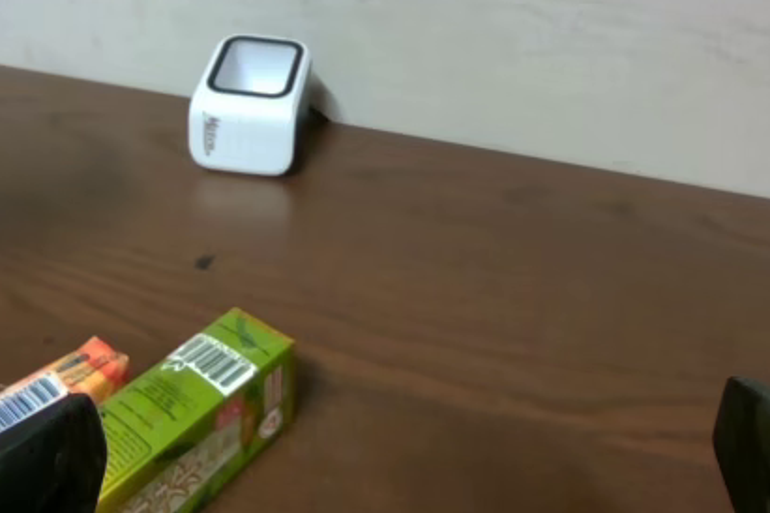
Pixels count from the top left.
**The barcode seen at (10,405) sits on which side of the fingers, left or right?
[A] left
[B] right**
[A]

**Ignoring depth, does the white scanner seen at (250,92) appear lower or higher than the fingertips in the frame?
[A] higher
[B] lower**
[A]

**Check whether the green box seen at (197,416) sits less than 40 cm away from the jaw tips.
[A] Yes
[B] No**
[A]

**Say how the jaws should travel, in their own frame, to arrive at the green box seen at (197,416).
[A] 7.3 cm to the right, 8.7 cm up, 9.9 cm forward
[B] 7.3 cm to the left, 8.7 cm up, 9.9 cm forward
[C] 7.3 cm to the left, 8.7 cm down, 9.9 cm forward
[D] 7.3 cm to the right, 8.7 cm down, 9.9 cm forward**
[C]

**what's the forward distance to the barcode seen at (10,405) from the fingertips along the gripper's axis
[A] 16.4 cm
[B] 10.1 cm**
[B]

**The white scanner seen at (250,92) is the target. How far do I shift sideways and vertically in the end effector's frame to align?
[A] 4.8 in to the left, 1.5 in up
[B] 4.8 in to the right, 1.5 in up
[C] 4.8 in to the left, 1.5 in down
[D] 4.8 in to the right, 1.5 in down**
[C]

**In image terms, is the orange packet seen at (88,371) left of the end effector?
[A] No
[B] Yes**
[B]

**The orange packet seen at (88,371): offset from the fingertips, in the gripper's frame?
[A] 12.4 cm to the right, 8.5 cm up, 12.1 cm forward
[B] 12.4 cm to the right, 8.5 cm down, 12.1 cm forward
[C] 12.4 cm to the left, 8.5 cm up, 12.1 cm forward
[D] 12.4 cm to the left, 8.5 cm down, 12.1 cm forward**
[D]

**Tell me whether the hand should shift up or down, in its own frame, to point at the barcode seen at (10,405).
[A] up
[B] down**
[B]

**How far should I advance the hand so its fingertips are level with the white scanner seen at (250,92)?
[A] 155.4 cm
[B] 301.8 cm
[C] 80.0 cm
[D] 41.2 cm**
[D]

